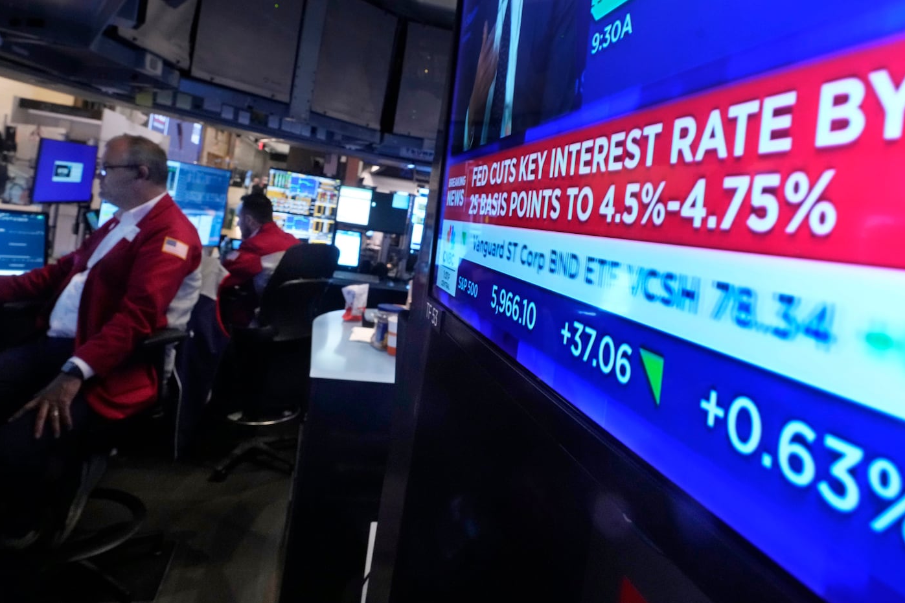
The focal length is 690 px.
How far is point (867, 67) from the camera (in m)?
0.637
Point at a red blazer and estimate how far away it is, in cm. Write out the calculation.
Location: (117, 302)
Endpoints: (86, 398), (167, 195)
Size in pixels = √((167 - 86)² + (398 - 195)²) = 219 px
Physical size ≈ 61.5 cm
Depth = focal length · physical size / size in pixels = 690 · 61.5 / 219 = 193.8 cm
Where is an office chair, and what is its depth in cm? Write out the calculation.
Location: (278, 352)
Endpoints: (224, 478), (309, 245)
Size in pixels = √((309 - 224)² + (478 - 245)²) = 248 px
Physical size ≈ 107.6 cm
Depth = focal length · physical size / size in pixels = 690 · 107.6 / 248 = 299.4 cm
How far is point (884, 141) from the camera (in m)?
0.628
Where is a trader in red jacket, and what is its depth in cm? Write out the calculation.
Location: (252, 261)
Endpoints: (233, 326), (268, 199)
Size in pixels = √((268 - 233)² + (326 - 199)²) = 132 px
Physical size ≈ 60.4 cm
Depth = focal length · physical size / size in pixels = 690 · 60.4 / 132 = 315.7 cm
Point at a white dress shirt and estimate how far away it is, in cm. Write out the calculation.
Location: (78, 281)
Endpoints: (48, 335), (162, 192)
Size in pixels = √((162 - 48)² + (335 - 192)²) = 183 px
Physical size ≈ 53.3 cm
Depth = focal length · physical size / size in pixels = 690 · 53.3 / 183 = 201.0 cm
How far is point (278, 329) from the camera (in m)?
2.921
